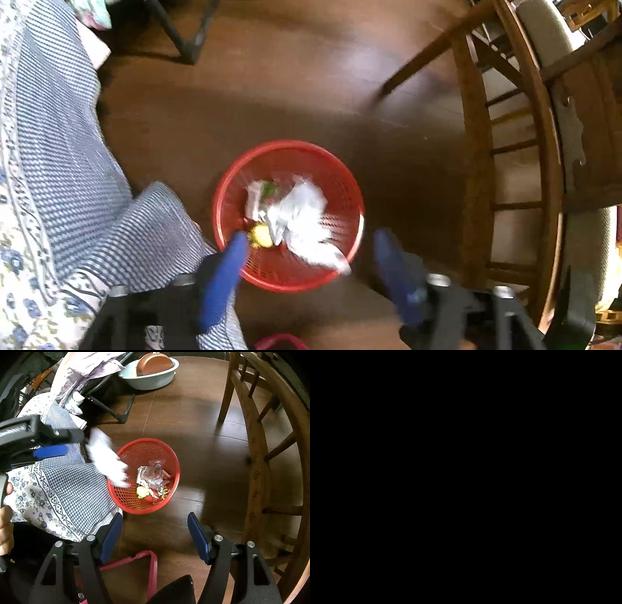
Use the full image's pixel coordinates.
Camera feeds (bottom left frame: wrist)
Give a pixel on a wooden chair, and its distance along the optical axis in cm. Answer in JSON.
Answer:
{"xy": [257, 468], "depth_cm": 14.1}

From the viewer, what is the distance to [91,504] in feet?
0.906

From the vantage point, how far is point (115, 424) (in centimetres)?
61.3

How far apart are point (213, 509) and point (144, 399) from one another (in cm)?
70.8

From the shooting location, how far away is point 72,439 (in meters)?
0.104

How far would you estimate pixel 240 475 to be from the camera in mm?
400

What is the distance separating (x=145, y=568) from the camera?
1.387 feet

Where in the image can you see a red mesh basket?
(134,501)

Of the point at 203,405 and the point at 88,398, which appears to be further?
the point at 203,405

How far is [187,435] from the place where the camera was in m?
0.489

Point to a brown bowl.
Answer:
(153, 371)

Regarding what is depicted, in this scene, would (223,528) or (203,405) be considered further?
(203,405)

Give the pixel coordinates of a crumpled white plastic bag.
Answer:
(106,460)

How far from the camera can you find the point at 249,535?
5.08 inches

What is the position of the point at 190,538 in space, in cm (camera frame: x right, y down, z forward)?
(13.3, 21.0, 41.0)

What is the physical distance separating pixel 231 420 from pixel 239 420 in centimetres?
4.8

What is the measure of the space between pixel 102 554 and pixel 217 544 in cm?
7.7

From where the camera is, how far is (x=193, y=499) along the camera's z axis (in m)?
0.436

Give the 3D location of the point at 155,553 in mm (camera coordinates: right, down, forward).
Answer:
(-2, 285, 430)

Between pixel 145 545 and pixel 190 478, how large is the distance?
333 millimetres

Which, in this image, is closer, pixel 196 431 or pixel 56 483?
pixel 56 483
